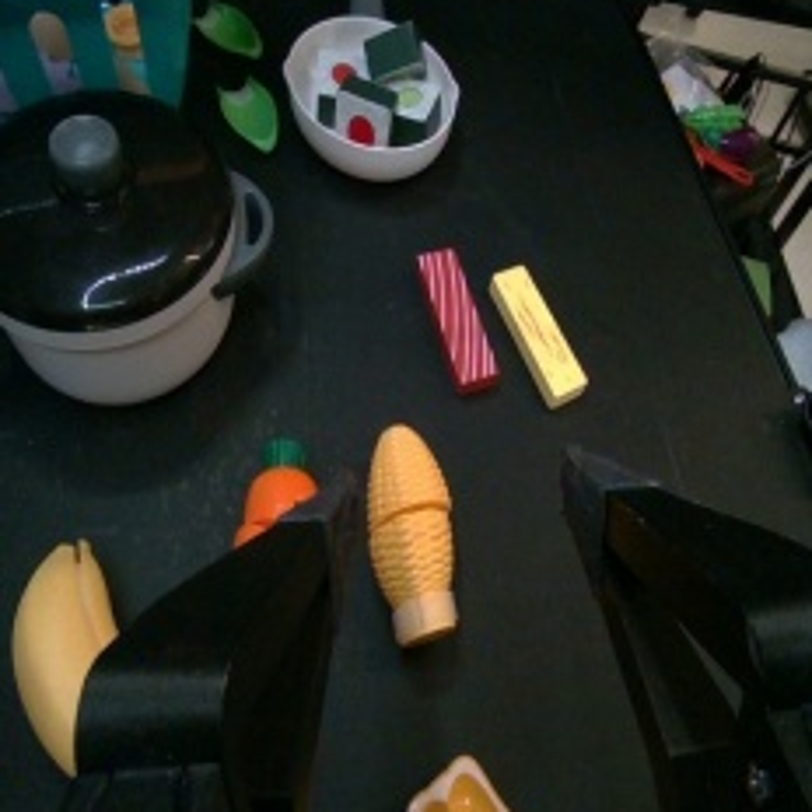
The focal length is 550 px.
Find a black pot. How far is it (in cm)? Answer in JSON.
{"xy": [106, 246], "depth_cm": 22.4}
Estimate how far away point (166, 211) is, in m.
0.237
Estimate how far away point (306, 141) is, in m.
0.372
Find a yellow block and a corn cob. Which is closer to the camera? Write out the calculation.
Yellow block: pixel (537, 334), depth: about 33.2 cm
Corn cob: pixel (414, 526), depth: about 23.6 cm
Depths: 23.6 < 33.2
Closer: corn cob
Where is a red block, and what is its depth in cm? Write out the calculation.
Location: (460, 316)
Edge pixels: (434, 327), (477, 313)
Apparent size = sqrt((477 - 434)^2 + (327 - 313)^2) = 45 px
Actual size: about 2.7 cm
Distance from the camera = focal length * actual size / apparent size = 550 * 2.7 / 45 = 33.0 cm
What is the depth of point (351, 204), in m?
0.357
